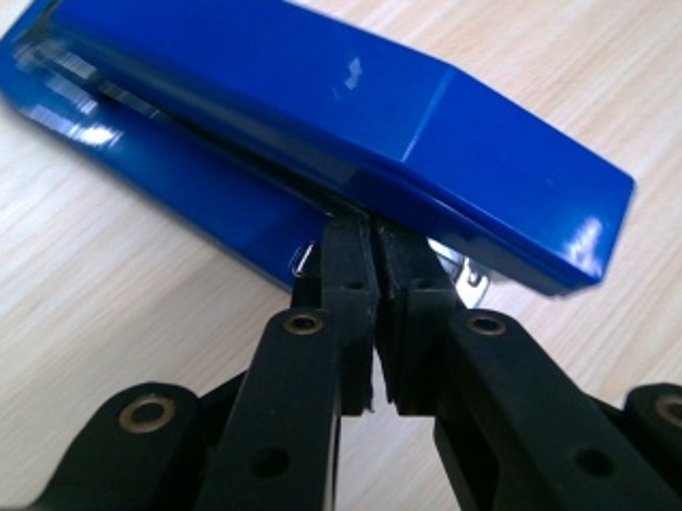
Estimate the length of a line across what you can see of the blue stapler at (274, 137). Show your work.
Real size ≈ 15.2 cm
Opposite edges: (8, 34), (606, 266)
Size in pixels = √((606 - 8)² + (266 - 34)²) = 641 px
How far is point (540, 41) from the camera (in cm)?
15.6
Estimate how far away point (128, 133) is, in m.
0.118
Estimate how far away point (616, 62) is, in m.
0.163
